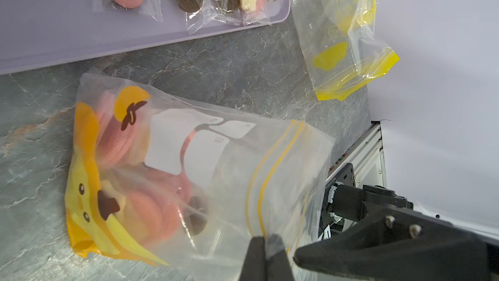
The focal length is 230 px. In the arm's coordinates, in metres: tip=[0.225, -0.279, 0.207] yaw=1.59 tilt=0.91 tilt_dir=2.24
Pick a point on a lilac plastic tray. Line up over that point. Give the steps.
Lilac plastic tray: at (9, 19)
Going straight down, the gripper lands at: (121, 178)
Gap right in the picture ≈ -0.077 m
Gap up in the picture ≈ 0.120 m
Picture right, in the arm's axes = (cos(yaw), sin(yaw)) = (cos(1.59), sin(1.59)) = (-0.019, 1.000)
Picture up, in the arm's axes = (-sin(yaw), cos(yaw)) = (-1.000, -0.019)
Move = gap right * picture right + gap up * picture up = -0.077 * (-0.019, 1.000) + 0.120 * (-1.000, -0.019) = (-0.119, -0.079) m
New position = tip + move = (0.225, -0.279) + (-0.119, -0.079) = (0.106, -0.358) m
Length of the move = sqrt((-0.119)^2 + (-0.079)^2) = 0.143 m
Lined up already (within 0.02 m)? 0.143 >= 0.02, so no
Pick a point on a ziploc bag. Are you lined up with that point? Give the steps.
Ziploc bag: at (346, 57)
Going straight down, the gripper lands at: (121, 178)
Gap right in the picture ≈ 0.306 m
Gap up in the picture ≈ 0.151 m
Picture right, in the arm's axes = (cos(yaw), sin(yaw)) = (cos(1.59), sin(1.59)) = (-0.019, 1.000)
Picture up, in the arm's axes = (-sin(yaw), cos(yaw)) = (-1.000, -0.019)
Move = gap right * picture right + gap up * picture up = 0.306 * (-0.019, 1.000) + 0.151 * (-1.000, -0.019) = (-0.157, 0.303) m
New position = tip + move = (0.225, -0.279) + (-0.157, 0.303) = (0.068, 0.024) m
Length of the move = sqrt((-0.157)^2 + 0.303^2) = 0.341 m
Lined up (within 0.02 m)? 0.341 >= 0.02, so no
